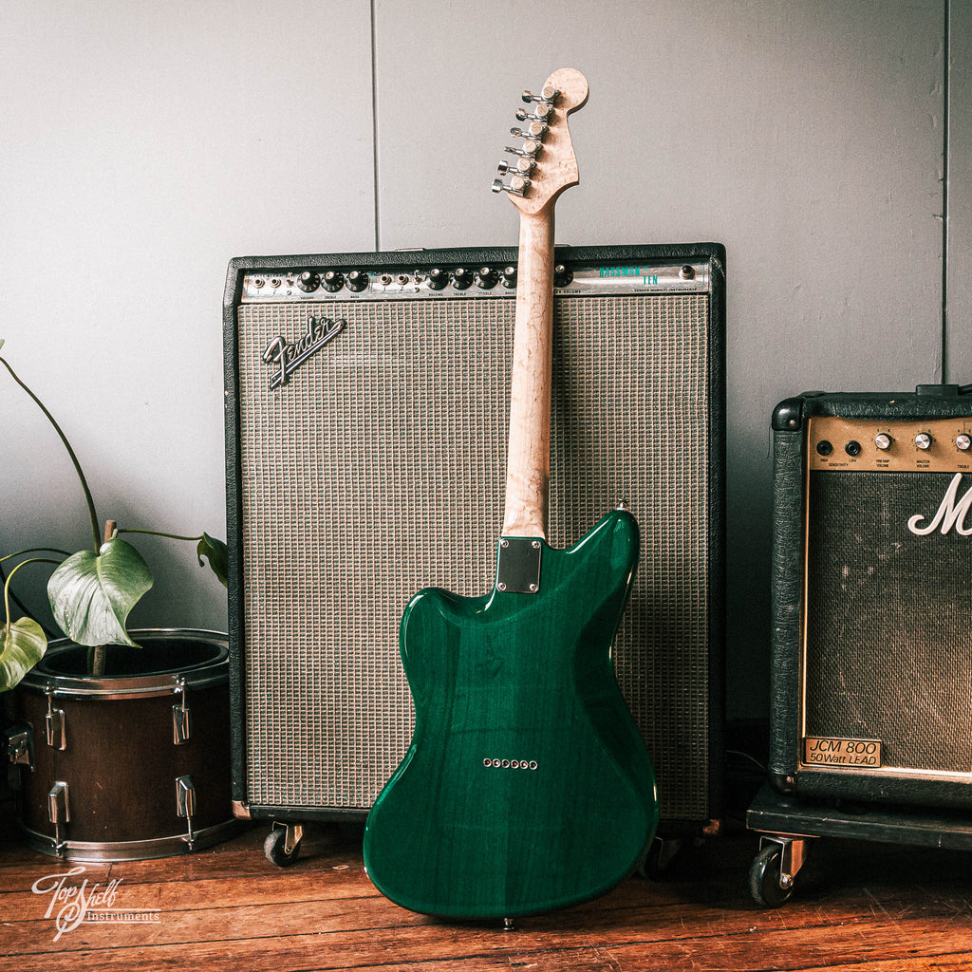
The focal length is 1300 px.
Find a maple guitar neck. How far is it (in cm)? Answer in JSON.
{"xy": [537, 313], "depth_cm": 162.7}
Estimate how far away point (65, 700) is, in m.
1.743
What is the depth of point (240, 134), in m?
2.031
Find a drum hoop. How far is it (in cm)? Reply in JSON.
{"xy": [137, 682], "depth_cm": 173.8}
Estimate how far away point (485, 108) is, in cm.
200.4
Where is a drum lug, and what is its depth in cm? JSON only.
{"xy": [58, 813], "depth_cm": 175.1}
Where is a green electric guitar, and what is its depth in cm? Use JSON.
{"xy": [522, 652], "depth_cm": 155.5}
